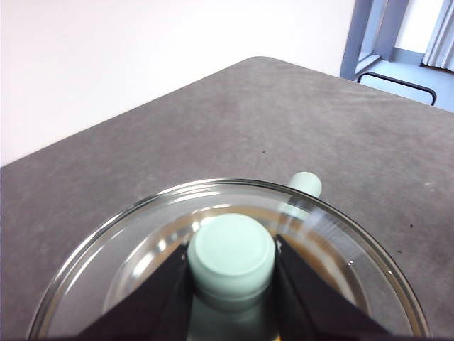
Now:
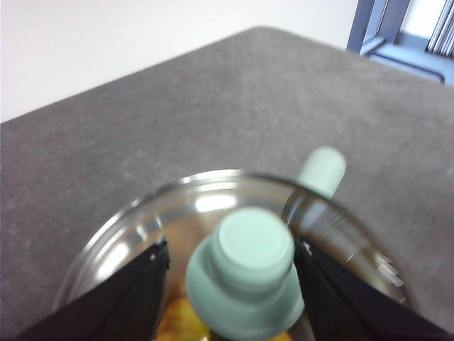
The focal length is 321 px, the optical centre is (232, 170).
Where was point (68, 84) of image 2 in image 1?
[85, 118]
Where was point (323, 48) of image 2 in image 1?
[314, 75]
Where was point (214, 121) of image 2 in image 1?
[215, 146]
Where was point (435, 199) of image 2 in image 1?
[413, 209]
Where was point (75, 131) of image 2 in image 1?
[93, 160]
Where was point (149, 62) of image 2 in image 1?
[156, 94]
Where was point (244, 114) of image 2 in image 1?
[242, 138]
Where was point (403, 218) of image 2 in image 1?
[383, 227]
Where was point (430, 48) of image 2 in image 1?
[424, 63]
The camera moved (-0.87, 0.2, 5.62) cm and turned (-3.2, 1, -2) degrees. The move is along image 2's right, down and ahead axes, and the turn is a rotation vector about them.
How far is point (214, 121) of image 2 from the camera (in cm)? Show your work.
Match in image 1: (215, 146)
Lens distortion: small
Corrected for the turn = (215, 146) rotated by (3.2, -1, 2) degrees = (210, 127)
Parallax in y = 127 − 121 = 6 px, too small to triangulate
Depth ≈ 49.8 cm
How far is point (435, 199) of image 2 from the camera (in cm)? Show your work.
Match in image 1: (413, 209)
Lens distortion: small
Corrected for the turn = (413, 209) rotated by (3.2, -1, 2) degrees = (404, 197)
Parallax in x = 404 − 435 = -31 px
Pixels from centre = 404 − 232 = 172 px
Depth = (focal length × move right − pixels from centre × move ahead) / parallax = (321 × (-0.87) − 172 × 5.62) / (-31) = (-279.27 − 966.64) / (-31) = -1245.91 / (-31) = 40.2 cm
